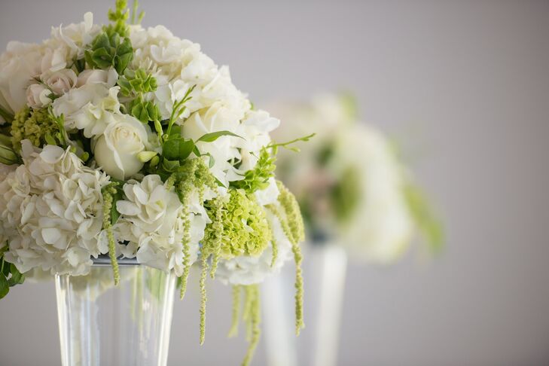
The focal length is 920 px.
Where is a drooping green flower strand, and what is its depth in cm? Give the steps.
Pixel: (298, 266)
Opposite edges: (274, 205), (298, 334)
Apparent size = √((298 − 274)² + (334 − 205)²) = 131 px
Real size ≈ 11.9 cm
Distance from the camera = focal length × real size / apparent size = 920 × 11.9 / 131 = 83.6 cm
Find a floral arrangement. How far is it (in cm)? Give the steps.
Pixel: (352, 182)
Opposite edges: (287, 102), (406, 248)
Apparent size = √((406 − 287)² + (248 − 102)²) = 188 px
Real size ≈ 31.1 cm
Distance from the camera = focal length × real size / apparent size = 920 × 31.1 / 188 = 152.2 cm
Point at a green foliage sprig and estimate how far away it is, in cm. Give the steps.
Pixel: (425, 218)
Opposite edges: (408, 183), (440, 250)
Apparent size = √((440 − 408)² + (250 − 183)²) = 74 px
Real size ≈ 12.5 cm
Distance from the camera = focal length × real size / apparent size = 920 × 12.5 / 74 = 155.4 cm
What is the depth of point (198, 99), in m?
0.796
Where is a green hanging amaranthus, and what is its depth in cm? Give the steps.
Pixel: (294, 238)
Opposite edges: (281, 182), (299, 333)
Apparent size = √((299 − 281)² + (333 − 182)²) = 152 px
Real size ≈ 14.0 cm
Distance from the camera = focal length × real size / apparent size = 920 × 14.0 / 152 = 84.7 cm
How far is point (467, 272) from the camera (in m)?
2.161
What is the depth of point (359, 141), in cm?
151.7
